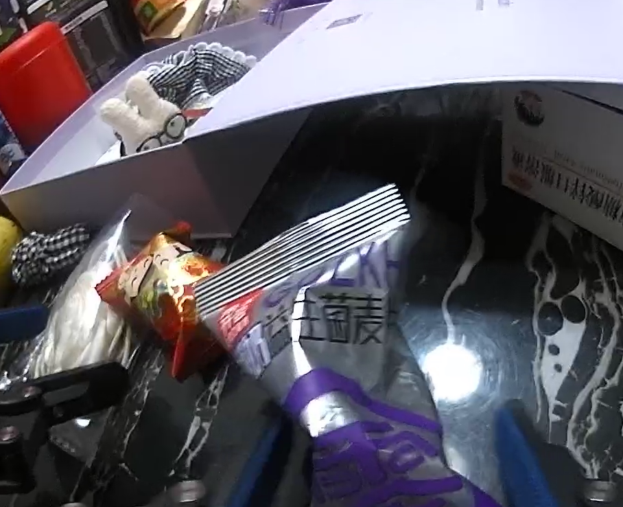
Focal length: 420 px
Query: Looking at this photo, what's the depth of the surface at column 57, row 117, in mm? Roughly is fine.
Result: approx. 338 mm
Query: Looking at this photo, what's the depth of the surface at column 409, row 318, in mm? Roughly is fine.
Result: approx. 150 mm
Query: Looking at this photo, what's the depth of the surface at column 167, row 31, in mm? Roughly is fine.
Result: approx. 402 mm
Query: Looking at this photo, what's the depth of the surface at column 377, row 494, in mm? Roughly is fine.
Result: approx. 76 mm
